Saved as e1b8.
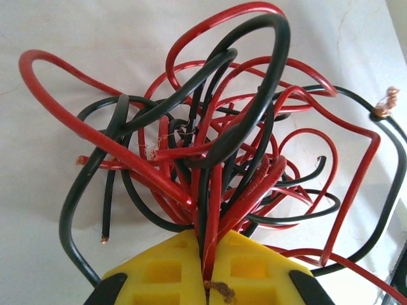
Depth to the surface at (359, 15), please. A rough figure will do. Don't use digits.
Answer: Thirty-eight centimetres
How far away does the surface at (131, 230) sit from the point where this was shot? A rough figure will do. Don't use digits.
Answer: Twelve centimetres
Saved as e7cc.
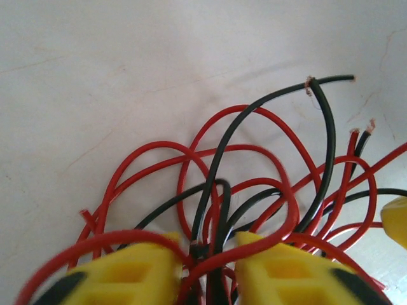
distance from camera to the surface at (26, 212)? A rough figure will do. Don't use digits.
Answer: Ten centimetres
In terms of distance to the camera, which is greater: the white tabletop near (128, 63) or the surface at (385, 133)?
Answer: The surface at (385, 133)
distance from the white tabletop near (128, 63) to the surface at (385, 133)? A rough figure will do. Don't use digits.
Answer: Eighteen centimetres
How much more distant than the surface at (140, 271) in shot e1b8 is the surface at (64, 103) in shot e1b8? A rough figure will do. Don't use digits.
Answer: Five centimetres
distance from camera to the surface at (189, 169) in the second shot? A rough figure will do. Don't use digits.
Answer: Thirteen centimetres
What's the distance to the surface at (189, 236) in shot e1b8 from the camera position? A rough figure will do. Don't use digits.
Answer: Eight centimetres
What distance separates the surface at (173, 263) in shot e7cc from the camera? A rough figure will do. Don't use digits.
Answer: Eight centimetres
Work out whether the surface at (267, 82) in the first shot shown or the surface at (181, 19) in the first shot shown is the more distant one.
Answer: The surface at (181, 19) in the first shot shown
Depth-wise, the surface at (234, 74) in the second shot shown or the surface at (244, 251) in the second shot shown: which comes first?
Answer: The surface at (244, 251) in the second shot shown
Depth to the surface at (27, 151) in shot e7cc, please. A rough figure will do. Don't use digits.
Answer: Eleven centimetres
